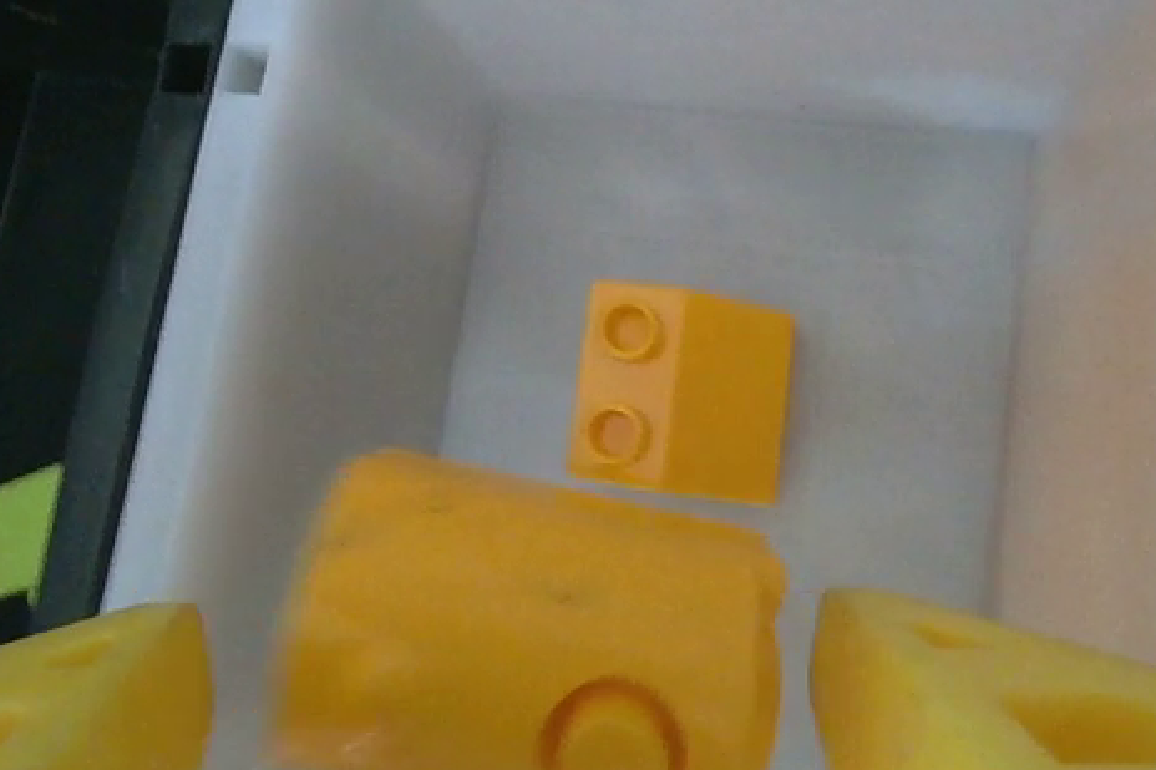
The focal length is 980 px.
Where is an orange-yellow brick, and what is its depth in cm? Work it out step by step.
Location: (681, 404)
Opposite edges: (670, 493), (695, 292)
Span in the image = √((695 − 670)² + (493 − 292)²) = 203 px
Physical span ≈ 3.1 cm
Distance = focal length × physical span ÷ span in the image = 980 × 3.1 ÷ 203 = 15.0 cm
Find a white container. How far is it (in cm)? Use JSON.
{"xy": [925, 85], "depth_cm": 15.5}
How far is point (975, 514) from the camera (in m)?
0.160
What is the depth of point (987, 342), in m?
0.164
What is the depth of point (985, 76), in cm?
14.7
